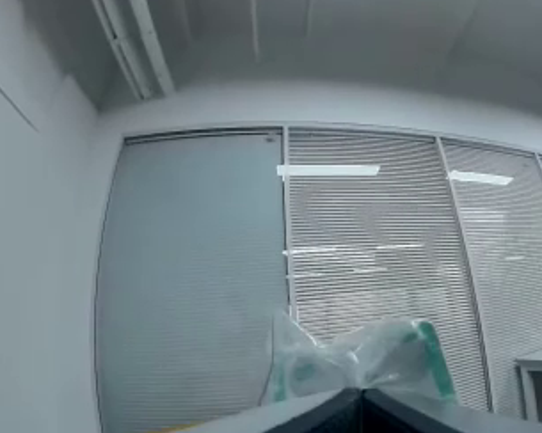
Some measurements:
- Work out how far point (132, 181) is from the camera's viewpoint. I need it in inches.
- 69.3 in
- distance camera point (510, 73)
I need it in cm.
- 220.6 cm
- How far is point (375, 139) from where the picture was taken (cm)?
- 180.0 cm
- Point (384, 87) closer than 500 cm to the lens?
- yes
